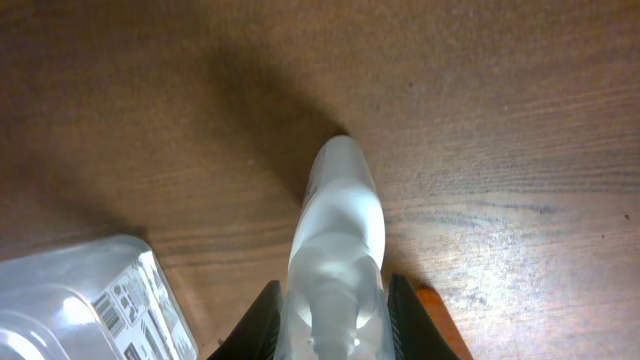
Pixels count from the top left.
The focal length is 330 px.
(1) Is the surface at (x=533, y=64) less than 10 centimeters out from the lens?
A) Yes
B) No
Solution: B
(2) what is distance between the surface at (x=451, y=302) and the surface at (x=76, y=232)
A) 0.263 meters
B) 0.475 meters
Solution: A
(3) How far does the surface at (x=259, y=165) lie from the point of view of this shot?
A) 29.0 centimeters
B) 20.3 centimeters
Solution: B
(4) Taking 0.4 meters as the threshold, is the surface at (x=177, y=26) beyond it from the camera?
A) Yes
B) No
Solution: B
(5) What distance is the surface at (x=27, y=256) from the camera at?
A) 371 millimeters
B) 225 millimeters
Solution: B
